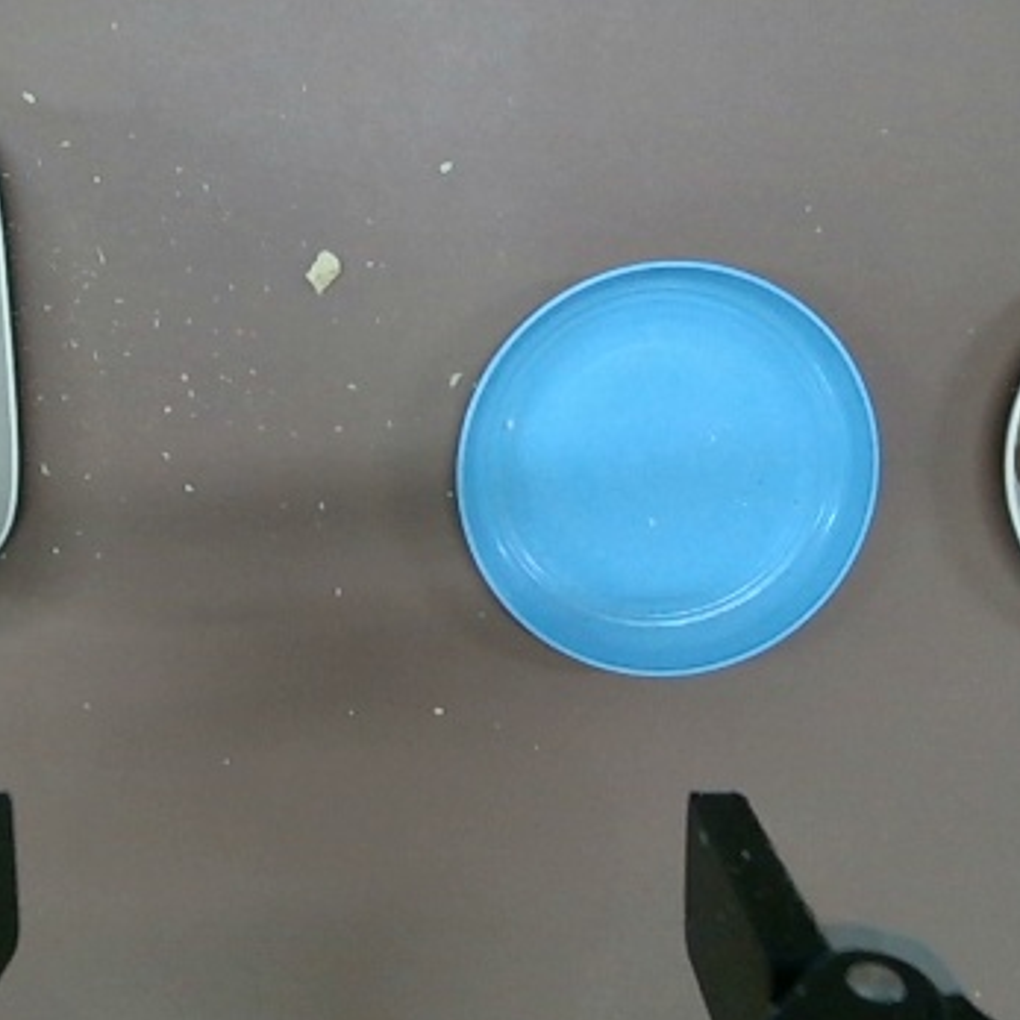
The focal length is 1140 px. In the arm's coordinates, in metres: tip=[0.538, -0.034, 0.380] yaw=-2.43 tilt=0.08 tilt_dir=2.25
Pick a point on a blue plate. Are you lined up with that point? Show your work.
Blue plate: at (671, 462)
Spot straight below the gripper: (407, 382)
Offset right in the picture: about 0.127 m
Offset up in the picture: about -0.041 m
Picture right, in the arm's axes = (cos(yaw), sin(yaw)) = (cos(-2.43), sin(-2.43)) = (-0.757, -0.653)
Picture up, in the arm's axes = (-sin(yaw), cos(yaw)) = (0.653, -0.757)
Move = offset right * picture right + offset up * picture up = 0.127 * (-0.757, -0.653) + (-0.041) * (0.653, -0.757) = (-0.123, -0.052) m
New position = tip + move = (0.538, -0.034) + (-0.123, -0.052) = (0.415, -0.086) m
Length of the move = sqrt((-0.123)^2 + (-0.052)^2) = 0.134 m
Lined up (within 0.02 m)? 0.134 >= 0.02, so no
